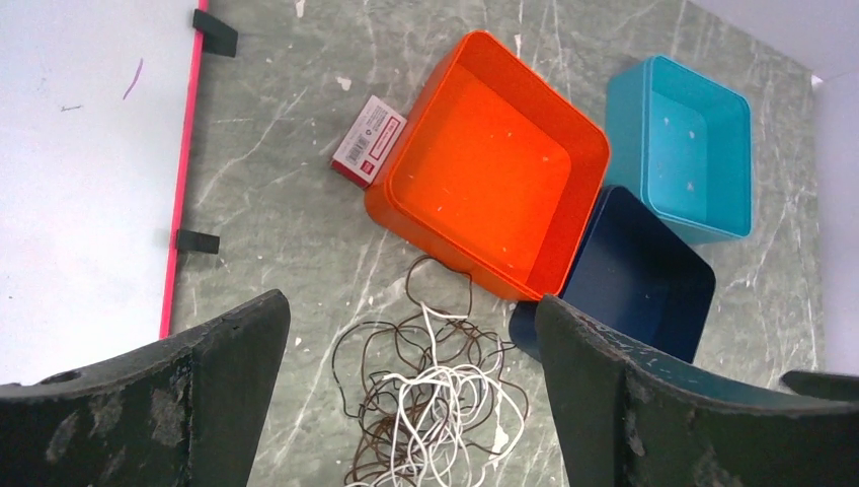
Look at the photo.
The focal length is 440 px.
Toward the orange tray seen at x=484, y=190, the dark blue tray seen at x=639, y=281 must move in the image in this vertical direction: up.
Looking at the gripper, you'd find the orange tray seen at x=484, y=190 off to the right in this shot.
The sideways direction that takes the gripper toward the dark blue tray seen at x=639, y=281 is right.
The gripper is, relative to the whiteboard seen at x=96, y=66 in this image, on the right.
the depth move for the orange tray seen at x=484, y=190 to reach the whiteboard seen at x=96, y=66, relative to the camera, is closer
the dark blue tray seen at x=639, y=281 is the destination; in depth from the camera, the whiteboard seen at x=96, y=66 goes farther
Looking at the image, the dark blue tray seen at x=639, y=281 is positioned relative to the whiteboard seen at x=96, y=66 in this vertical direction: down.
